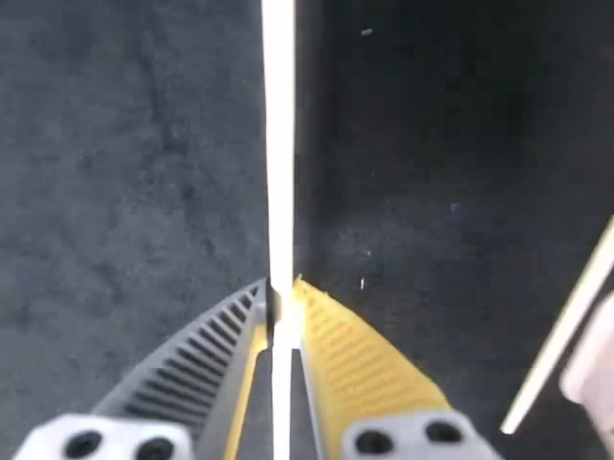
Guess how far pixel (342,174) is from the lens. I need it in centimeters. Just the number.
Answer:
13.7
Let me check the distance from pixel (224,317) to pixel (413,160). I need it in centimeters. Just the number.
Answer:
7.5
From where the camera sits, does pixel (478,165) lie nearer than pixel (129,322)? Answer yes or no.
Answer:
yes
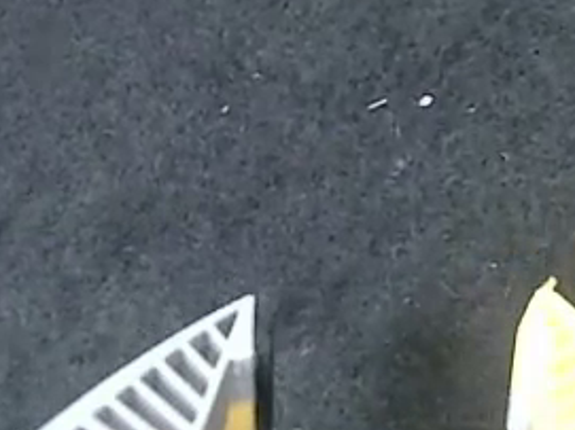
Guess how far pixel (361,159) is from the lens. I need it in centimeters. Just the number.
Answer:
15.5
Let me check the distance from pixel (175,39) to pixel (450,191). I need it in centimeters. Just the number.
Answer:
5.5
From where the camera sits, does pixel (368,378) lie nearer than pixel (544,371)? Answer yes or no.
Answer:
no
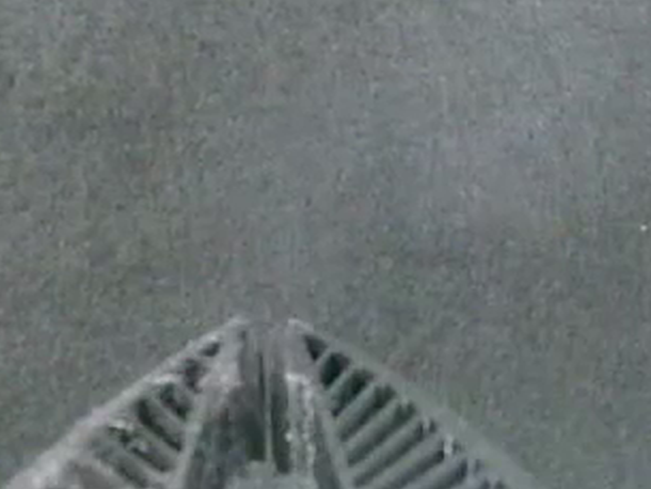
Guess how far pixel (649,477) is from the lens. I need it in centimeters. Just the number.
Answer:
18.6
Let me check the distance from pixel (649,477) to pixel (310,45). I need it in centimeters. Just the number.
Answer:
10.8
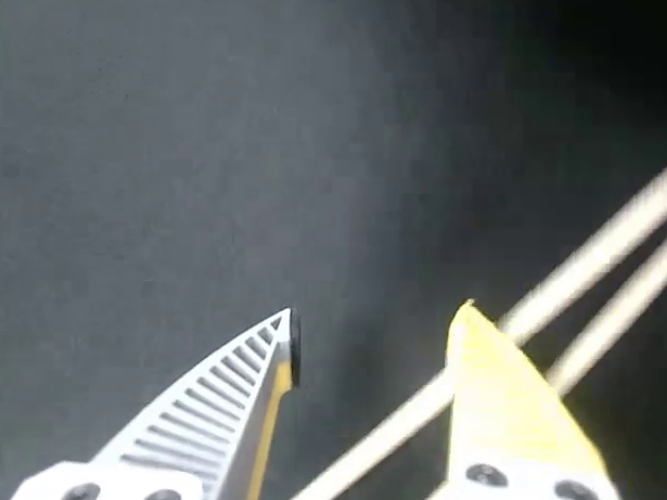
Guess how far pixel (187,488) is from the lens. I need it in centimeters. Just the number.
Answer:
7.1
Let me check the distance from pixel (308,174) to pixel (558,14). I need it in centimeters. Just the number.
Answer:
12.9
